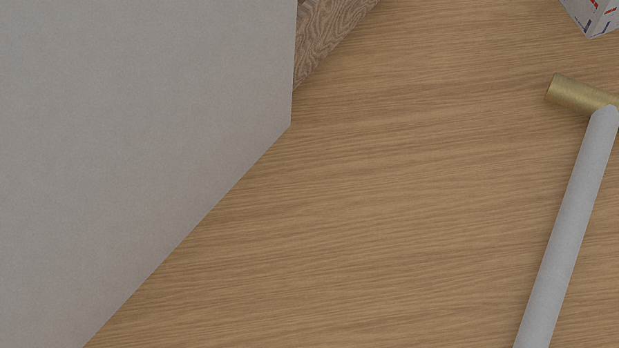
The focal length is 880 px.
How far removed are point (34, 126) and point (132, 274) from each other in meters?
0.247

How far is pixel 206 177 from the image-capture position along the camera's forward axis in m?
0.670

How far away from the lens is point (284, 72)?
0.677 meters

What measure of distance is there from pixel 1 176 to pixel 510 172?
0.454m

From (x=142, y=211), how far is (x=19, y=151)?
177 mm

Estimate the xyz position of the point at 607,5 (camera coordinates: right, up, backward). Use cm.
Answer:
(26.4, 14.9, -77.8)

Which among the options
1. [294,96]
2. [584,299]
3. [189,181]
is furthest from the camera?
[294,96]

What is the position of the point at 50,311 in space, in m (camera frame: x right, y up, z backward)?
(-0.170, -0.090, -0.577)

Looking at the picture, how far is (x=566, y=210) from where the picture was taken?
0.712 metres

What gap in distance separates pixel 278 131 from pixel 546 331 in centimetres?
27.0

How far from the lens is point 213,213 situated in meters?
0.721

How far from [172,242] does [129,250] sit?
66 millimetres

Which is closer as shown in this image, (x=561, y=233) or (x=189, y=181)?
(x=189, y=181)

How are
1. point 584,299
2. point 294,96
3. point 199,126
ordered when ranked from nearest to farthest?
point 199,126
point 584,299
point 294,96

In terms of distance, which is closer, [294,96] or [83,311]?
[83,311]

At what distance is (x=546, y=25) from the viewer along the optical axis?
830 millimetres

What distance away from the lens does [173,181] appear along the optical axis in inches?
24.42

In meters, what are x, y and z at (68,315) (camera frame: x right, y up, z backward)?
(-0.166, -0.098, -0.606)

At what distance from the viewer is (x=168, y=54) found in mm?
506

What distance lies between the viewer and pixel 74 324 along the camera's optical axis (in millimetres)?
624

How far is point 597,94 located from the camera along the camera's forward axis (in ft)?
2.504

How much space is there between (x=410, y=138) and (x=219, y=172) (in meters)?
0.178
